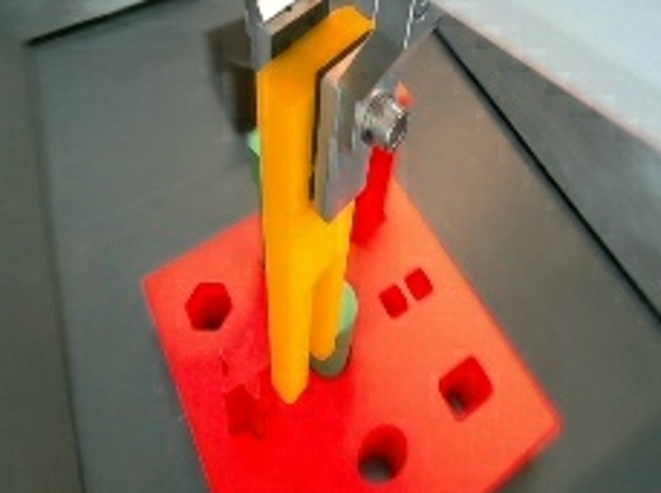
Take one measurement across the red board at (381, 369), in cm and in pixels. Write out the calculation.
True size ~ 22.7 cm
Edges: (205, 471), (483, 311)
Size in the image = sqrt((483 - 205)**2 + (471 - 311)**2) = 321 px
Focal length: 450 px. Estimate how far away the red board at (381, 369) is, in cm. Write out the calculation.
Distance = focal length * true size / size in the image = 450 * 22.7 / 321 = 31.8 cm
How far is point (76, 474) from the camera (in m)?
0.341
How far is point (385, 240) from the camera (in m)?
0.382
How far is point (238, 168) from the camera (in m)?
0.486
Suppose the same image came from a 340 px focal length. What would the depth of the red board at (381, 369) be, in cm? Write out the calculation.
Distance = focal length * true size / size in the image = 340 * 22.7 / 321 = 24.0 cm
